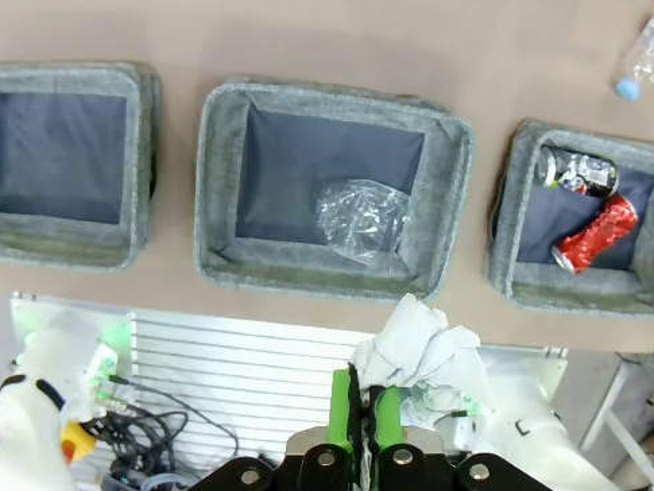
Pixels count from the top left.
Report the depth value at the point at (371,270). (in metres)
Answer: 0.618
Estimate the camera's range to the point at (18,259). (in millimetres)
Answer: 504
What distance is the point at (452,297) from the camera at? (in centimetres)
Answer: 65.3
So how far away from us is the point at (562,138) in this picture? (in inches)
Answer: 20.3
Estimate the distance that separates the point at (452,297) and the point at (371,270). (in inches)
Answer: 5.0
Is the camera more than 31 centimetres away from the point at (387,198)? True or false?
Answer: True
